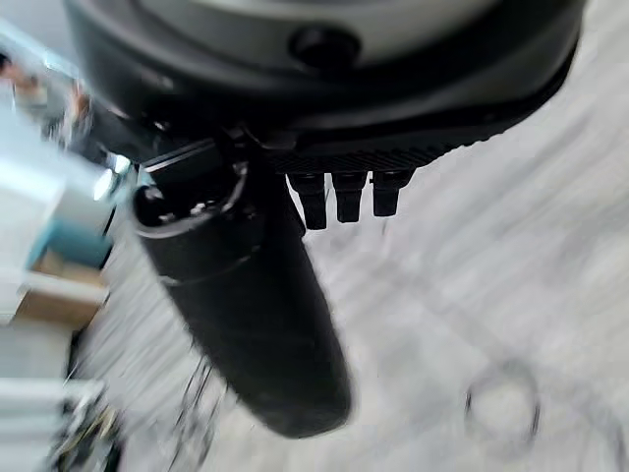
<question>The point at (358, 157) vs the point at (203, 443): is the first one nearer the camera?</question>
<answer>Yes</answer>
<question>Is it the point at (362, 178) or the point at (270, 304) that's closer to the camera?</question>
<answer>The point at (270, 304)</answer>
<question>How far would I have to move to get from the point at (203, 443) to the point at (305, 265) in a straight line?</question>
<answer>46.3 inches</answer>
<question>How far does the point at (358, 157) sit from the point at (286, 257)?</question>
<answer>1.1 inches</answer>
